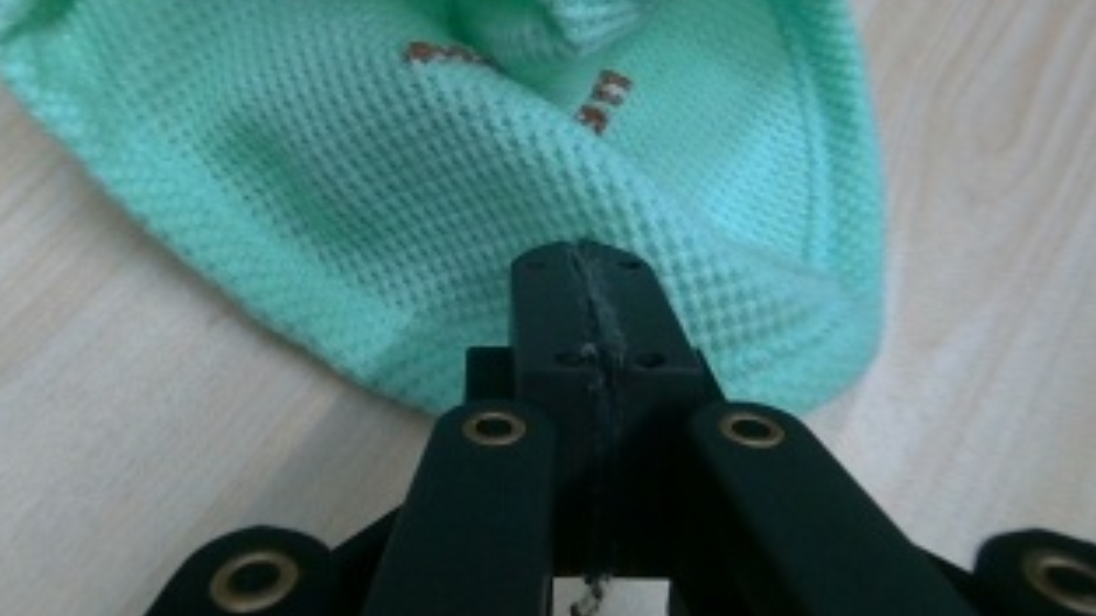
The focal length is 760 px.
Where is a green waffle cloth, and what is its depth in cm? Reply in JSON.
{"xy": [418, 89], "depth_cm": 9.5}
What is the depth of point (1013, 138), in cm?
16.4
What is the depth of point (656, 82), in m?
0.137
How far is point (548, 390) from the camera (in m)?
0.075
